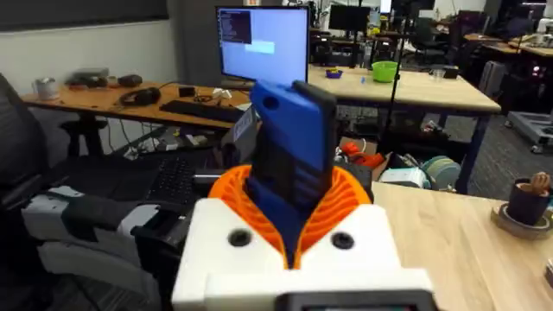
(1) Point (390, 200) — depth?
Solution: ~79cm
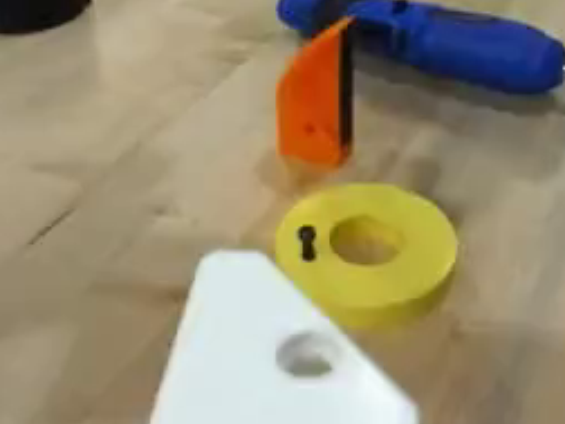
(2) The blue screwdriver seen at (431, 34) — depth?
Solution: ~52cm
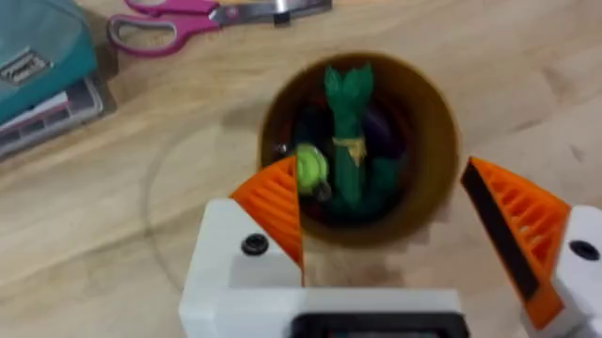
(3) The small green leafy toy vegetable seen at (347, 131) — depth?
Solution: ~27cm
